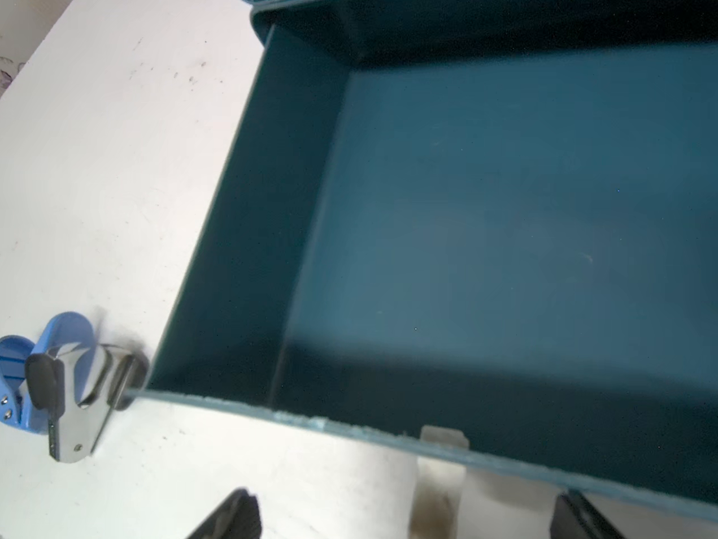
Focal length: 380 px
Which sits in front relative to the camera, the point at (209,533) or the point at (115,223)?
the point at (209,533)
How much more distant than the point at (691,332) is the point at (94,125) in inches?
~9.4 inches
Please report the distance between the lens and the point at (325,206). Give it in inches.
~7.4 inches
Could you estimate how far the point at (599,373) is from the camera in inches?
~4.7 inches
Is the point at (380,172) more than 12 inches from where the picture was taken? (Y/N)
N
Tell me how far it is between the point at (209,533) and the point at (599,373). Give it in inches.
~4.7 inches
